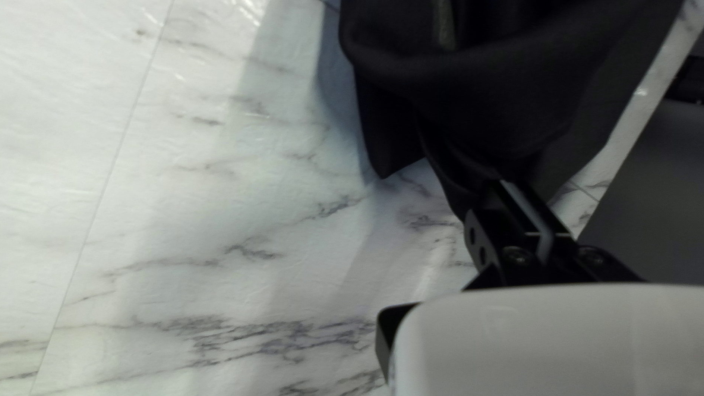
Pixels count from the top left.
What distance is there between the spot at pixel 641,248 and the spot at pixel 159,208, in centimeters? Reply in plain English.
Measured in 3D, the distance from the spot at pixel 641,248 to the spot at pixel 159,208 is 48.0 cm.
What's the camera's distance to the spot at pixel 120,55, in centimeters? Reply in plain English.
The estimated depth of the spot at pixel 120,55 from the camera is 14.5 cm.
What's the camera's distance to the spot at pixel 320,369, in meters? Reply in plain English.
The z-distance from the camera to the spot at pixel 320,369 is 0.288 m.
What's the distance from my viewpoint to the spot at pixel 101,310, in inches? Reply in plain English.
The distance between the lens and the spot at pixel 101,310 is 7.0 in.
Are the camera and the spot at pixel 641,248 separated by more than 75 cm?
No.
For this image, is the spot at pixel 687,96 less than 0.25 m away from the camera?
No.
